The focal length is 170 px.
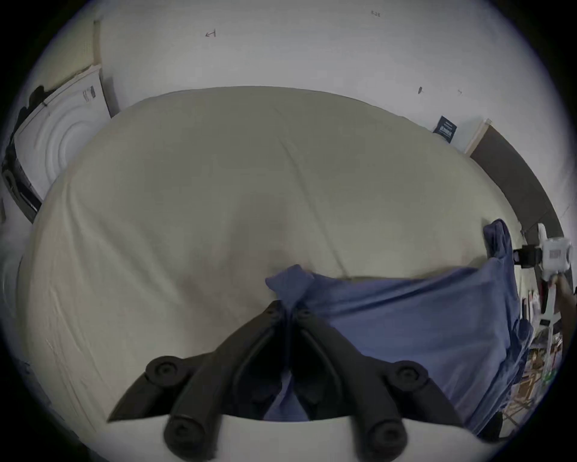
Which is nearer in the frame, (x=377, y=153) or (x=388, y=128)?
(x=377, y=153)

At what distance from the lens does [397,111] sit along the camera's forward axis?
0.606 meters

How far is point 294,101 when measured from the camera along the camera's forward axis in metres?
0.407

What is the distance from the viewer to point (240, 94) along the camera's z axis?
1.420 ft

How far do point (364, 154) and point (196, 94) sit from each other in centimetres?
64.9

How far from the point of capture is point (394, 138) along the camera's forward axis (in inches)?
13.90

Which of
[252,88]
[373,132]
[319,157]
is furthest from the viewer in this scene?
[252,88]

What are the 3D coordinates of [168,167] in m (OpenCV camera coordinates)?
(-0.176, -0.094, 0.198)

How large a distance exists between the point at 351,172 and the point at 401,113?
2.662ft

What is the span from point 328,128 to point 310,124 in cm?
3.7

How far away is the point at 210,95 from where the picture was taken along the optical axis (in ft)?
1.383

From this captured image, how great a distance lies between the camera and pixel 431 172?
0.291 metres

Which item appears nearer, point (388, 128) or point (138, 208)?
point (138, 208)

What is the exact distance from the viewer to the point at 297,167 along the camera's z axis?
218mm

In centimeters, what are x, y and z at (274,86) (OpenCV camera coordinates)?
(-6.0, -62.6, 56.1)

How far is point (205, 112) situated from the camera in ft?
1.041

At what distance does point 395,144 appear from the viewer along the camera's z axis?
0.327 metres

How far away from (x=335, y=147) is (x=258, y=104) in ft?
0.864

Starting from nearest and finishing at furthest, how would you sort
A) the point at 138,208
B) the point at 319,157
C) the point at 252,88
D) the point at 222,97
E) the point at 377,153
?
the point at 138,208, the point at 319,157, the point at 377,153, the point at 222,97, the point at 252,88

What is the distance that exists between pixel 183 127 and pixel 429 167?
1.858 feet

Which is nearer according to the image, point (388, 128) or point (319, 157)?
point (319, 157)

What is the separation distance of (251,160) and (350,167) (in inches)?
5.68

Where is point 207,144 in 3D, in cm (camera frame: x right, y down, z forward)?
(-13.1, -13.9, 23.0)
